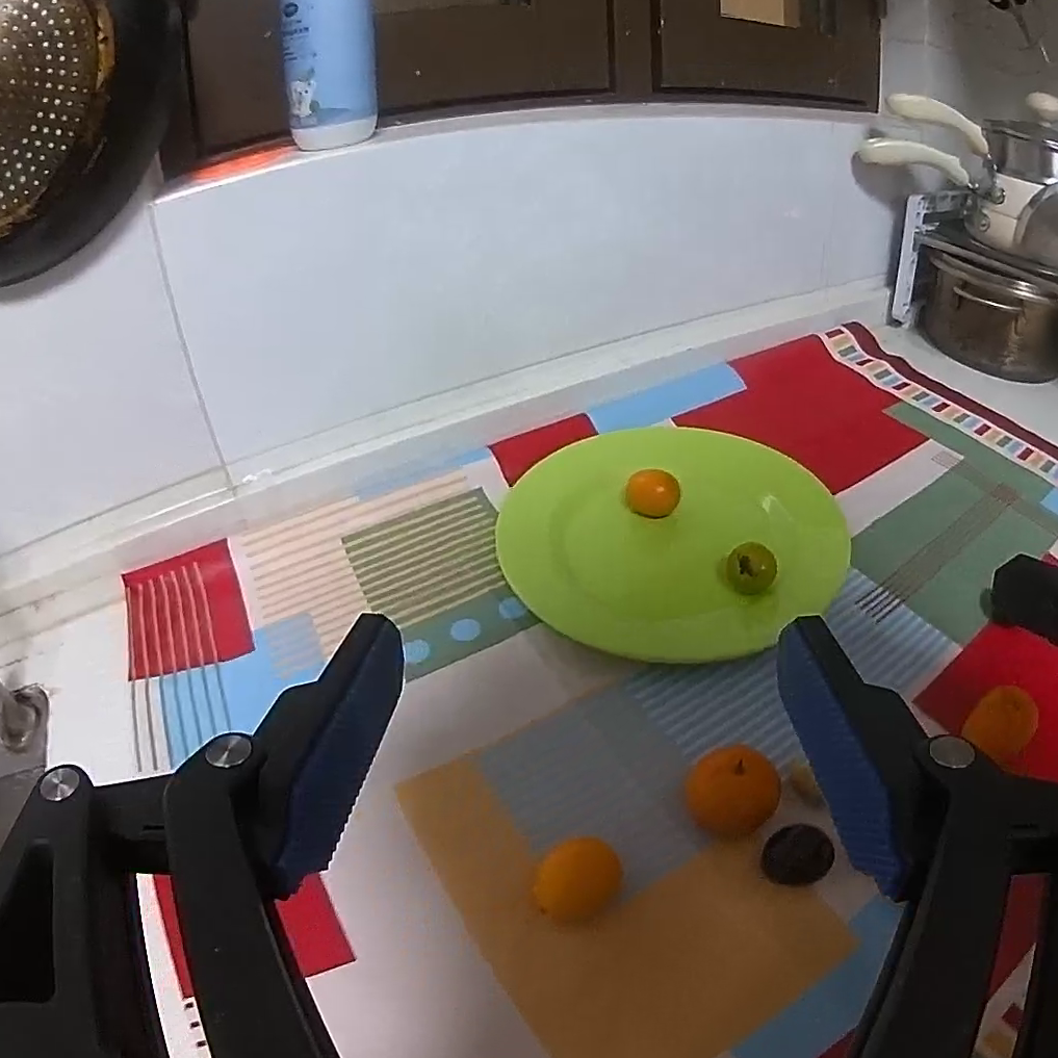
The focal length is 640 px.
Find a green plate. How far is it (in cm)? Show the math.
Pixel: (628, 586)
Edge pixels: (496, 545), (849, 545)
Span in the image = 849 - 496 = 353 px
Actual span ≈ 21.4 cm
Distance = focal length × actual span / span in the image = 640 × 21.4 / 353 = 38.8 cm
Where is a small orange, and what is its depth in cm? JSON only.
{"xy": [732, 788], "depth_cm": 22.7}
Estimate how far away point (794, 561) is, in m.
0.368
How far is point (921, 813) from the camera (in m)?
0.063
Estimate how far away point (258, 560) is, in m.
0.380
